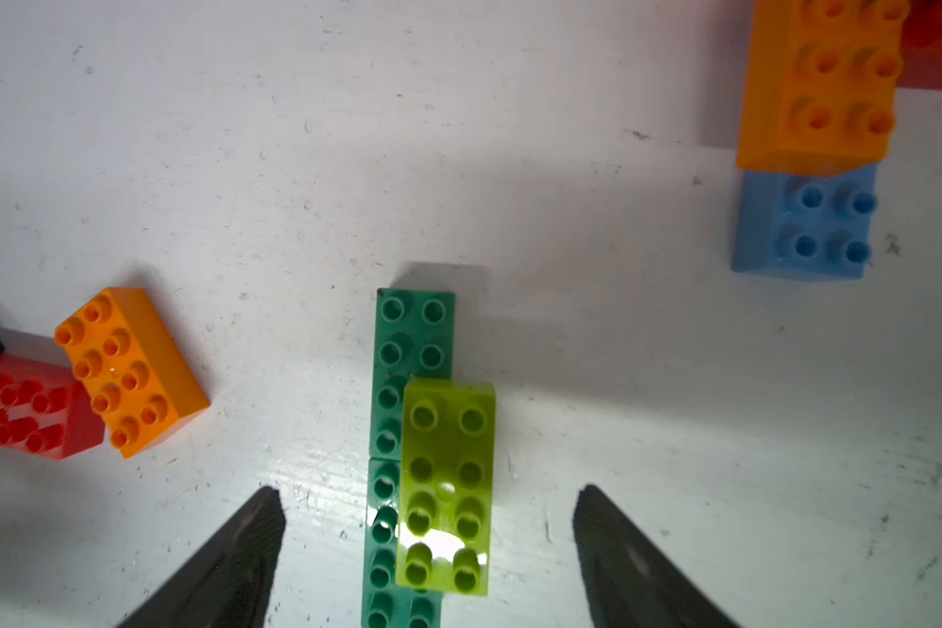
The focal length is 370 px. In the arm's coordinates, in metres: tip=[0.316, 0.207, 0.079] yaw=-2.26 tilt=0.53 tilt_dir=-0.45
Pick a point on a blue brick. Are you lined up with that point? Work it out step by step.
Blue brick: pixel (805, 226)
Where the gripper would land: (442, 460)
Error right in the picture ≈ 0.127 m
Error up in the picture ≈ 0.077 m
Picture right, in the arm's axes = (cos(yaw), sin(yaw)) = (cos(-2.26), sin(-2.26)) = (-0.636, -0.772)
Picture up, in the arm's axes = (-sin(yaw), cos(yaw)) = (0.772, -0.636)
Move = error right × picture right + error up × picture up = 0.127 × (-0.636, -0.772) + 0.077 × (0.772, -0.636) = (-0.021, -0.147) m
Target = tip + move = (0.316, 0.207) + (-0.021, -0.147) = (0.295, 0.060) m
Length of the move = √((-0.021)² + (-0.147)²) = 0.148 m
Lined up (within 0.02 m)? 0.148 ≥ 0.02, so no
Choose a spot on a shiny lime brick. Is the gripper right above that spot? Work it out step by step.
Shiny lime brick: pixel (447, 483)
Where the gripper would land: (442, 460)
Error right in the picture ≈ 0.001 m
Error up in the picture ≈ -0.007 m
Picture right, in the arm's axes = (cos(yaw), sin(yaw)) = (cos(-2.26), sin(-2.26)) = (-0.636, -0.772)
Picture up, in the arm's axes = (-sin(yaw), cos(yaw)) = (0.772, -0.636)
Move = error right × picture right + error up × picture up = 0.001 × (-0.636, -0.772) + (-0.007) × (0.772, -0.636) = (-0.006, 0.004) m
Target = tip + move = (0.316, 0.207) + (-0.006, 0.004) = (0.310, 0.211) m
Length of the move = √((-0.006)² + 0.004²) = 0.007 m
Lined up (within 0.02 m)? 0.007 < 0.02, so yes
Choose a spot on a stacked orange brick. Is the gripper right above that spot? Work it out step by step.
Stacked orange brick: pixel (822, 66)
Where the gripper would land: (442, 460)
Error right in the picture ≈ 0.118 m
Error up in the picture ≈ 0.119 m
Picture right, in the arm's axes = (cos(yaw), sin(yaw)) = (cos(-2.26), sin(-2.26)) = (-0.636, -0.772)
Picture up, in the arm's axes = (-sin(yaw), cos(yaw)) = (0.772, -0.636)
Move = error right × picture right + error up × picture up = 0.118 × (-0.636, -0.772) + 0.119 × (0.772, -0.636) = (0.017, -0.167) m
Target = tip + move = (0.316, 0.207) + (0.017, -0.167) = (0.333, 0.040) m
Length of the move = √(0.017² + (-0.167)²) = 0.168 m
Lined up (within 0.02 m)? 0.168 ≥ 0.02, so no
